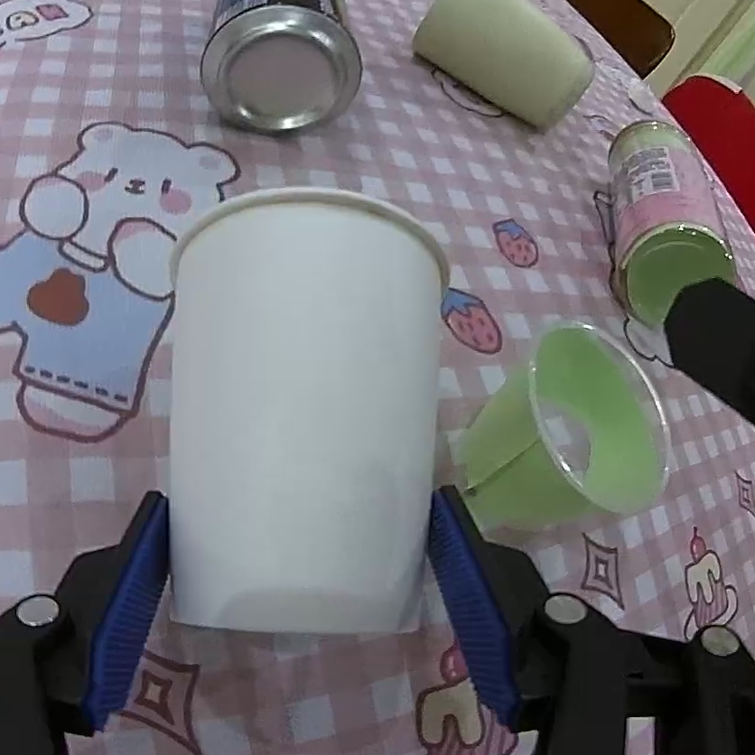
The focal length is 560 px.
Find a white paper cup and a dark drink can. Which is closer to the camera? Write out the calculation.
White paper cup: at (304, 329), depth ≈ 10.5 cm
Dark drink can: at (280, 60), depth ≈ 19.2 cm
Comparison: 10.5 < 19.2
Closer to the camera: white paper cup
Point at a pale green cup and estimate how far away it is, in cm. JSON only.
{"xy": [571, 439], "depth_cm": 19.9}
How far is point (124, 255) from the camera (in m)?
0.18
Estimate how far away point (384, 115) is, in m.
0.27
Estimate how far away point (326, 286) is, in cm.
10.7
